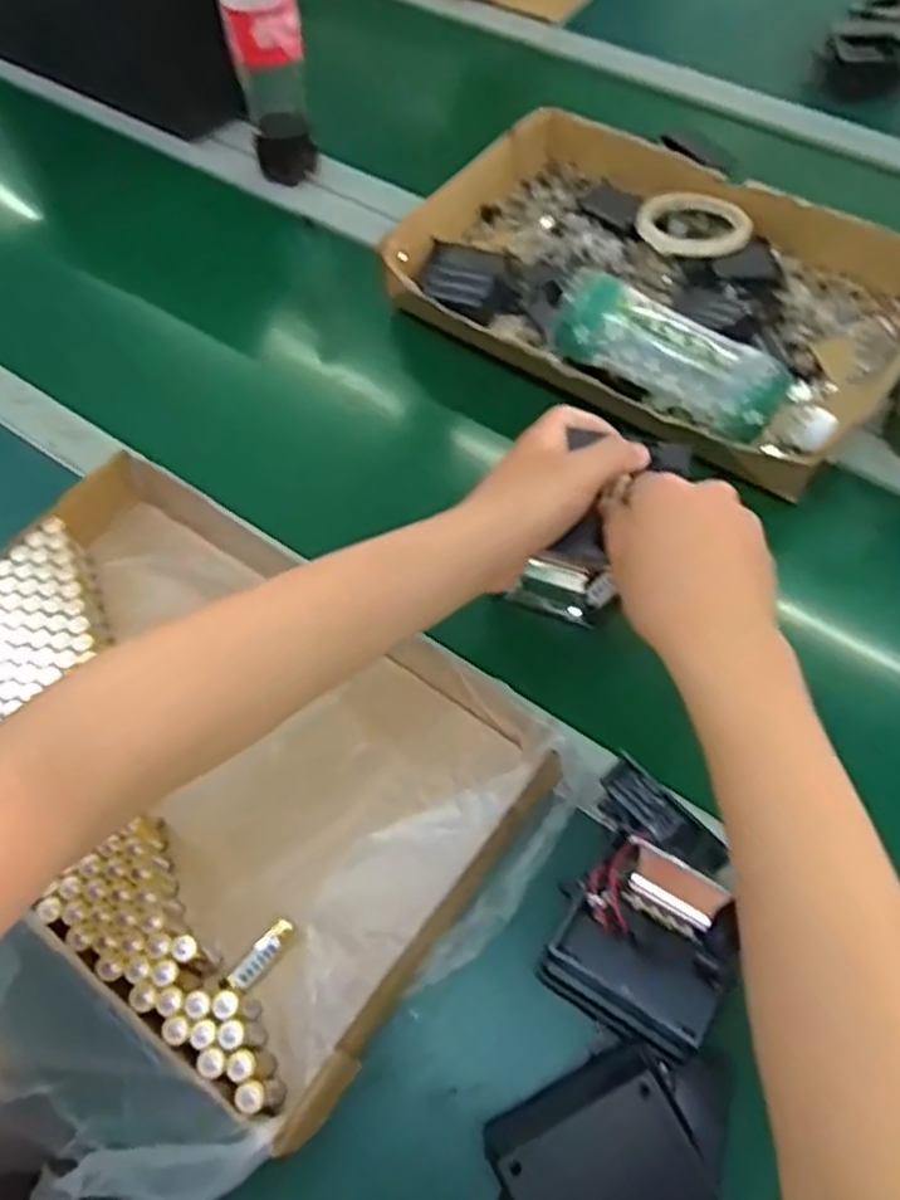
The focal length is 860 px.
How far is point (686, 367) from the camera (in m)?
0.618
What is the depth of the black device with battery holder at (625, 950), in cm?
46.2
